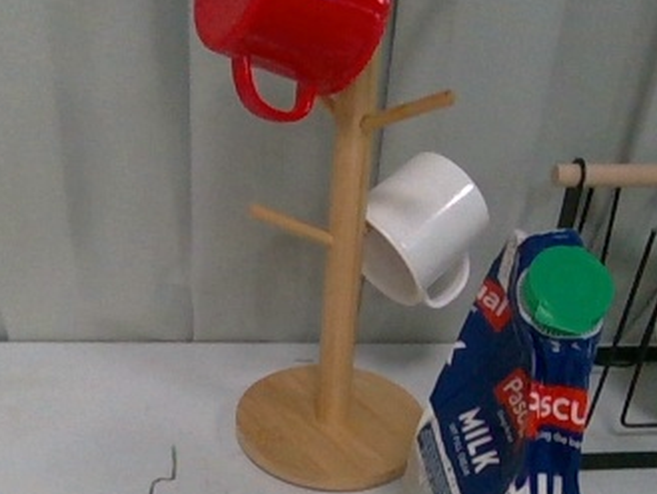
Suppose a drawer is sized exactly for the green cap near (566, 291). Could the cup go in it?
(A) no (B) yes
A
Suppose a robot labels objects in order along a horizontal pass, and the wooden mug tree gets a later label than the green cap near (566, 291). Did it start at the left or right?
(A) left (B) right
B
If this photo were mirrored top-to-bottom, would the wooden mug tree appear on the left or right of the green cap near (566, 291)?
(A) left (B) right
A
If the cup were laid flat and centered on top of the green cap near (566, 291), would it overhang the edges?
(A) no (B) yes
B
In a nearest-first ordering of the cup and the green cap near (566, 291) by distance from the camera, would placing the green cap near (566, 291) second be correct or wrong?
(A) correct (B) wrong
B
